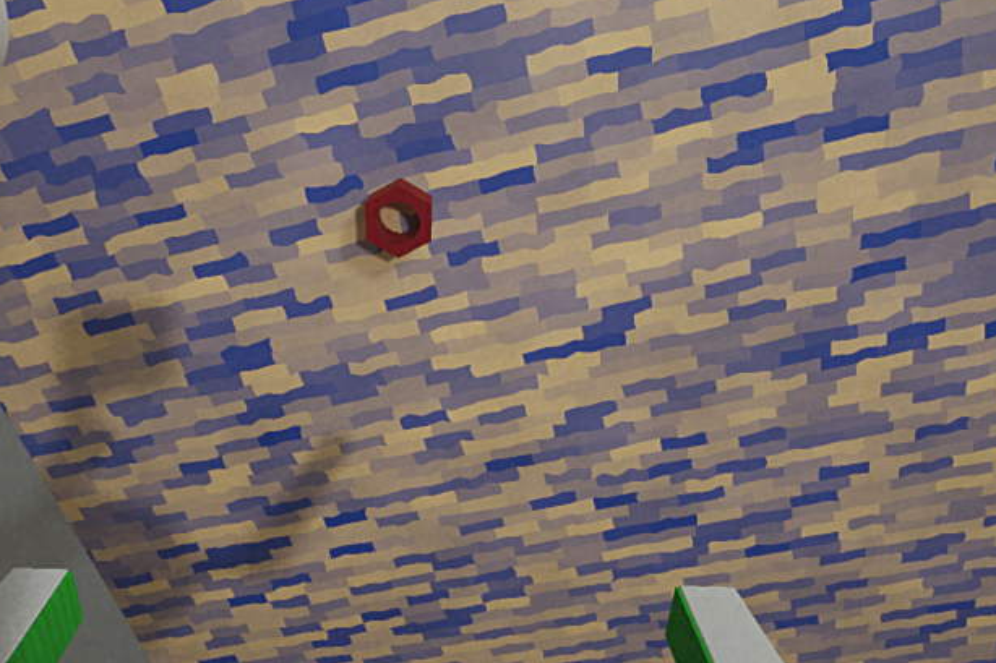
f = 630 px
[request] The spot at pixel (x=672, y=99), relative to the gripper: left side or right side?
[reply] Right, I think.
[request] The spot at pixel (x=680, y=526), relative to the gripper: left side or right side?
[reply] Right, I think.
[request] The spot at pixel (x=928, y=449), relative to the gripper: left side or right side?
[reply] Right, I think.
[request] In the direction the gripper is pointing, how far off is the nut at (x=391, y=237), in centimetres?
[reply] Around 22.1 cm forward.
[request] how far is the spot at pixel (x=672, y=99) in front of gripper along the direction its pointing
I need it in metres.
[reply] Approximately 0.229 m.
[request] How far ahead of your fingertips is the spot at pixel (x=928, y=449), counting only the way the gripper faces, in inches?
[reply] 8.9 in or so.
